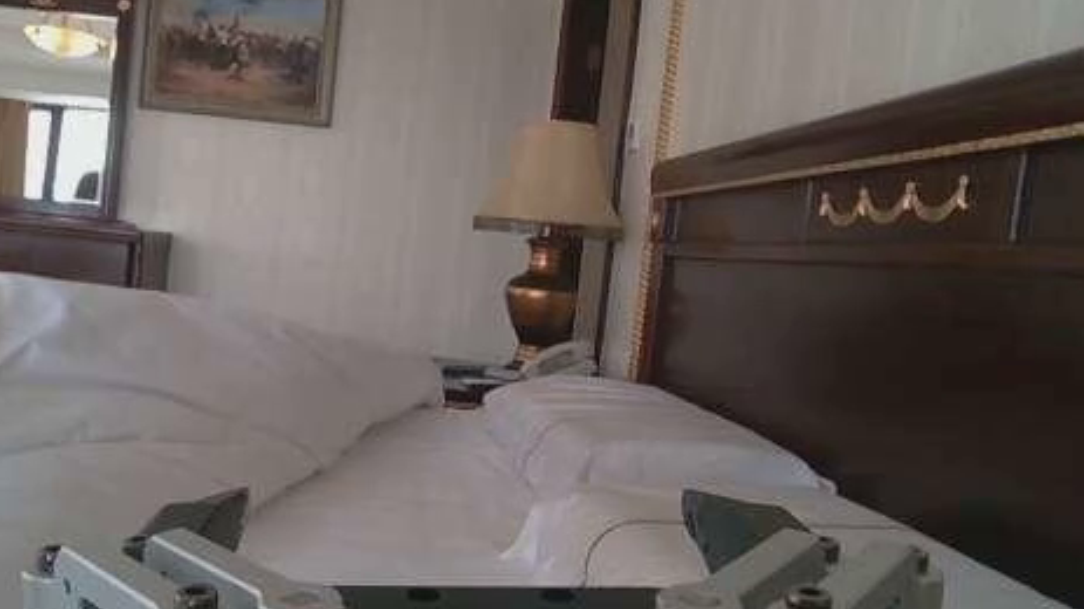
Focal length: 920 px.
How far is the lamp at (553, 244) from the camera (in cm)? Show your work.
True size ≈ 55.3 cm
Opposite edges: (522, 129), (573, 319)
Apparent size = √((573 − 522)² + (319 − 129)²) = 197 px
Depth = focal length × true size ÷ apparent size = 920 × 55.3 ÷ 197 = 258.3 cm
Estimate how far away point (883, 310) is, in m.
1.20
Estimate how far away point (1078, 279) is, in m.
0.88
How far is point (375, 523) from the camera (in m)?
1.15
